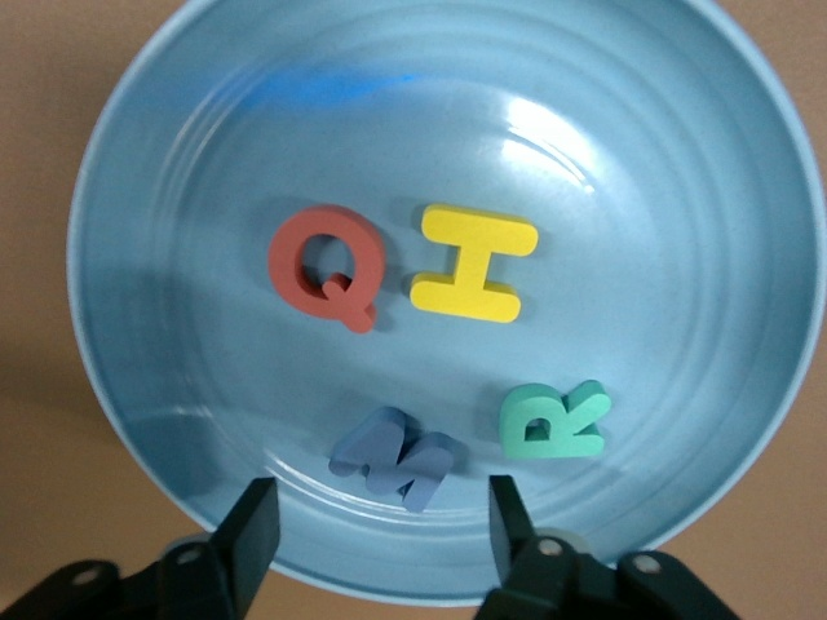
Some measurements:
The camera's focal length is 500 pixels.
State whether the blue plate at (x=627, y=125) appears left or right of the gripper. Right
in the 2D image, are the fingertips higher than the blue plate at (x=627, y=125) No
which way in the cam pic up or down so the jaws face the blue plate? Up
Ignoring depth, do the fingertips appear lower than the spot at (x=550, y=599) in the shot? No
